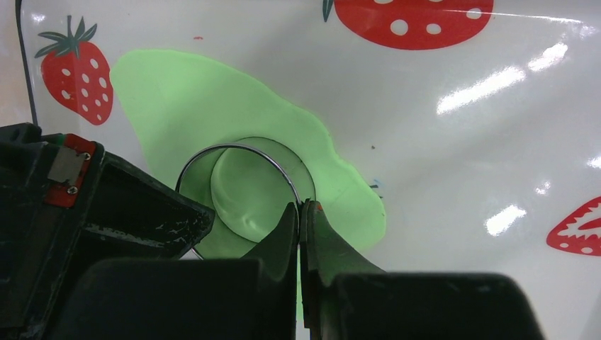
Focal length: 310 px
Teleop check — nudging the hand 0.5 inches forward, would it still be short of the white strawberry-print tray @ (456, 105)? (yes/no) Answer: Yes.
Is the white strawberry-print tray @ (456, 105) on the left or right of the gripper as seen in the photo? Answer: Right.
